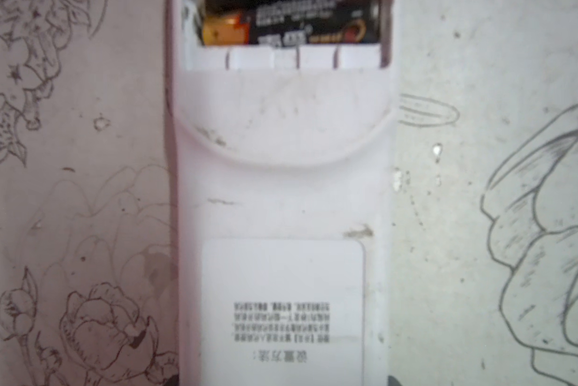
Operator: How long does the battery at (331,18) measure from end to end? Report lengths in cm. Just the number.
Robot: 4.4
Operator: Let me know the depth of the battery at (331,18). Report lengths in cm. Just the number.
Robot: 7.8
Operator: What's the actual width across the battery at (331,18)? Report lengths in cm. Just the number.
Robot: 1.1
